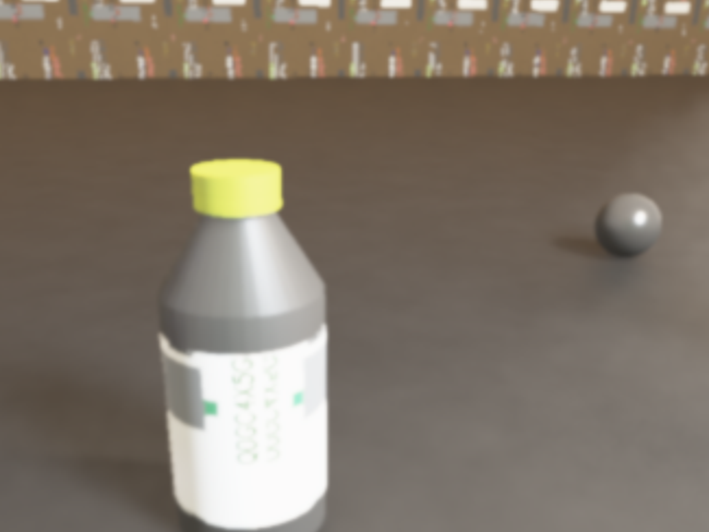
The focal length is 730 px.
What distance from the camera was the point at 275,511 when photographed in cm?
26.9

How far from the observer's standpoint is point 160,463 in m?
0.34

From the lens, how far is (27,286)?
57.4 centimetres

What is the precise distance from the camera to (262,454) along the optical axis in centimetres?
26.0

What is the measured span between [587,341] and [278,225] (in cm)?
29.3

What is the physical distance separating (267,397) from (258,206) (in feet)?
0.22

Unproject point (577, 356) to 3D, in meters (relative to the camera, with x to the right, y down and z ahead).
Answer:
(0.140, 0.057, 0.459)

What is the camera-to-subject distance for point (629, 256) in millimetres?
659

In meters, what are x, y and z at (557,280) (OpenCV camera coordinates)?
(0.167, 0.012, 0.606)

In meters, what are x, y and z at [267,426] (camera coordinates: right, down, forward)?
(-0.031, 0.057, 0.257)

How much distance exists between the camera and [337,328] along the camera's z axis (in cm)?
49.9

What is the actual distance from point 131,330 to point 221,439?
0.26m

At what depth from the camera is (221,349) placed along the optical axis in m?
0.25

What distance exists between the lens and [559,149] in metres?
1.30

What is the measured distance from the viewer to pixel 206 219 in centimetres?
25.5
